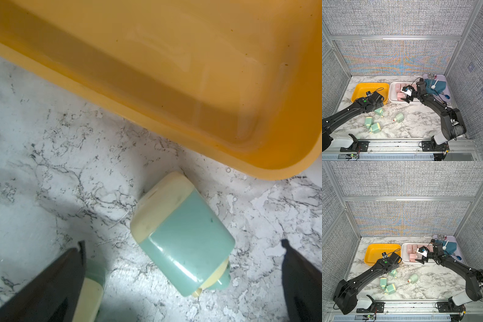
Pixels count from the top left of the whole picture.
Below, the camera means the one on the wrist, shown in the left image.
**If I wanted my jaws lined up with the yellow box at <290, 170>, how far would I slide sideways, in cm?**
From here, 8.7 centimetres to the right.

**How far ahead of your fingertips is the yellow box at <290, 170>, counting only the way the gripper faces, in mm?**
It's 69 millimetres.

